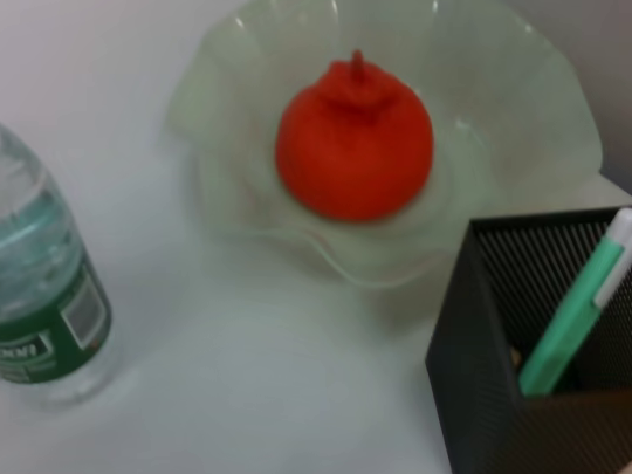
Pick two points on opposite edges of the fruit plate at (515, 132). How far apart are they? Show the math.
True size: about 20.5 cm
Edges: (192, 142), (599, 142)
Size in the image = 599 - 192 = 407 px
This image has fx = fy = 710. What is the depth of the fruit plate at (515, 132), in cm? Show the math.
Distance = focal length * true size / size in the image = 710 * 20.5 / 407 = 35.8 cm
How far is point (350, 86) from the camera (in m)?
0.351
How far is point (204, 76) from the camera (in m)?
0.379
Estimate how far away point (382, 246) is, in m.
0.380
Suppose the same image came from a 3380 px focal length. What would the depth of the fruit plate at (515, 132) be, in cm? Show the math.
Distance = focal length * true size / size in the image = 3380 * 20.5 / 407 = 170.2 cm
